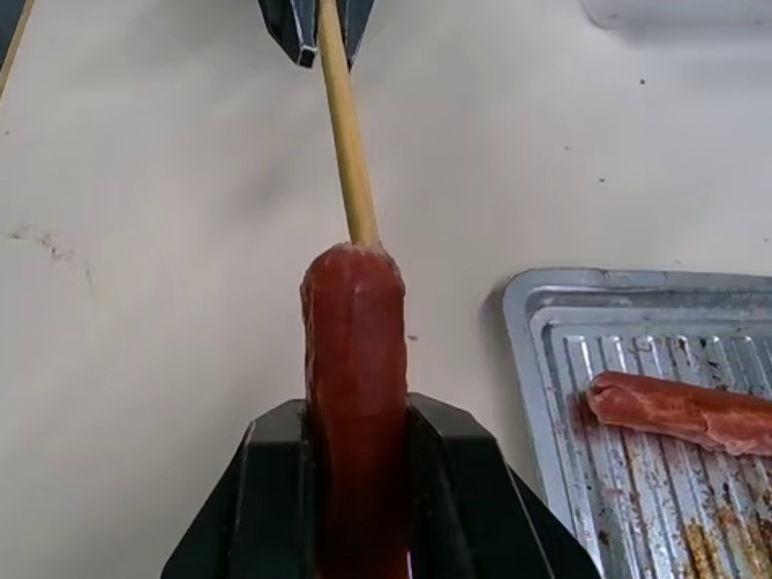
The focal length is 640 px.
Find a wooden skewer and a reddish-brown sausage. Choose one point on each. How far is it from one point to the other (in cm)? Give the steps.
Wooden skewer: pixel (354, 172), depth ~ 11.6 cm
Reddish-brown sausage: pixel (740, 424), depth ~ 19.2 cm
Gap across the image ~ 13.1 cm
Depth gap = 19.2 - 11.6 = 7.6 cm
Straight-line distance = sqrt(gap across the image**2 + depth gap**2) = sqrt(13.1**2 + 7.6**2) = 15.1 cm
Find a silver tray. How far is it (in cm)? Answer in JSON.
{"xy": [720, 553], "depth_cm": 19.2}
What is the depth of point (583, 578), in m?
0.06
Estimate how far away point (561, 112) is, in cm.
27.2
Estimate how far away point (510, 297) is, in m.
0.22
